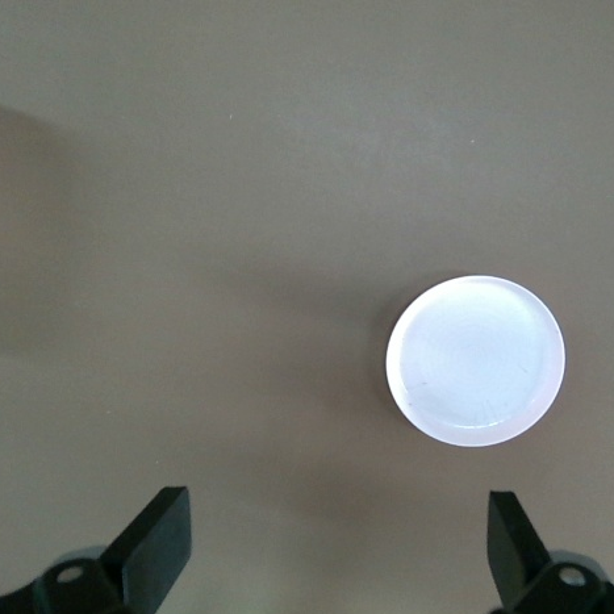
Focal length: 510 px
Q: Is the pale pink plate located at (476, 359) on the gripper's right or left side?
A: Right
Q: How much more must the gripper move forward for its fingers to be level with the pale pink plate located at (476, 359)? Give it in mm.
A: 377 mm
